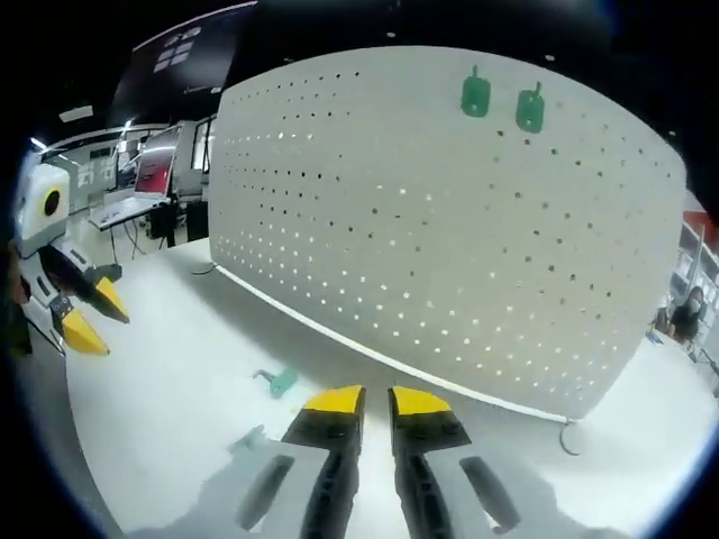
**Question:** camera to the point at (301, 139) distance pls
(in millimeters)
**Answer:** 245 millimeters

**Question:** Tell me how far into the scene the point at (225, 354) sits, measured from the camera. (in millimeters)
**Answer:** 237 millimeters

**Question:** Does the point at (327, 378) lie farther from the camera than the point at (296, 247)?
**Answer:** no

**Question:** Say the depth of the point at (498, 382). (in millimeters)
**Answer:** 225 millimeters

